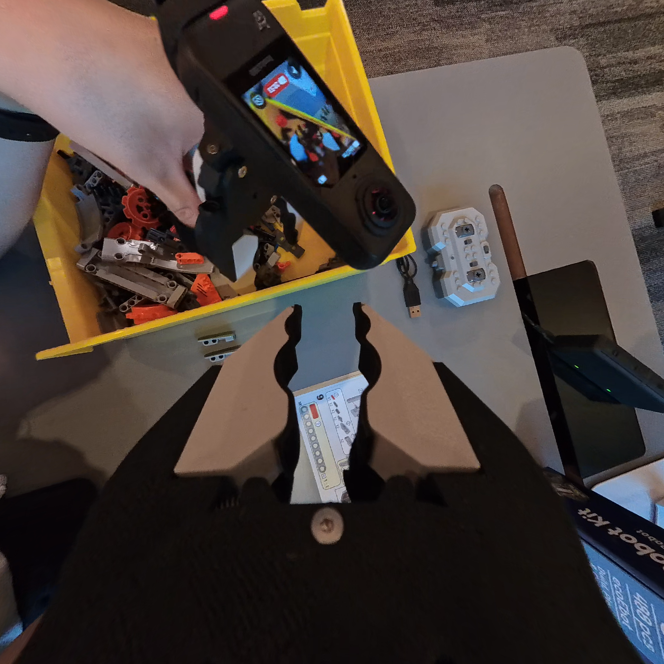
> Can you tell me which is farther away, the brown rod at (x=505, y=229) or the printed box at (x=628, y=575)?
brown rod
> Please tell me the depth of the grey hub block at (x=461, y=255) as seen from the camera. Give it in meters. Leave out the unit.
0.291
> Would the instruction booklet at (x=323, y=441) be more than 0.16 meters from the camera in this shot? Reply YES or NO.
YES
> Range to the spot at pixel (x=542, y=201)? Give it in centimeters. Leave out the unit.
34.5
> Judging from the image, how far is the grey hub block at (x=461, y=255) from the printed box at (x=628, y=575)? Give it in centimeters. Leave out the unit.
28.0
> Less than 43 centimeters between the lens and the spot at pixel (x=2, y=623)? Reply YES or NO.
YES
